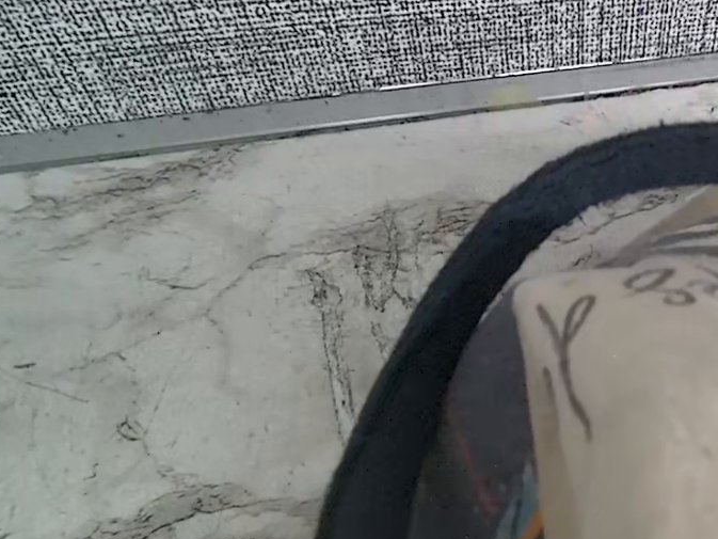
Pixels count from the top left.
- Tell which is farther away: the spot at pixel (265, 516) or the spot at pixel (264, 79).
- The spot at pixel (264, 79).
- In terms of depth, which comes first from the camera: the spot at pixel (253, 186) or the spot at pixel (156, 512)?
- The spot at pixel (156, 512).
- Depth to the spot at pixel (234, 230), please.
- Approximately 41.4 centimeters.
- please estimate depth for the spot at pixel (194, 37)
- Approximately 43.4 centimeters.
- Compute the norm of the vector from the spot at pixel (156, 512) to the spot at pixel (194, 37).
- Approximately 23.0 centimeters.
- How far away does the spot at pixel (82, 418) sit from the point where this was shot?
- Approximately 38.3 centimeters.
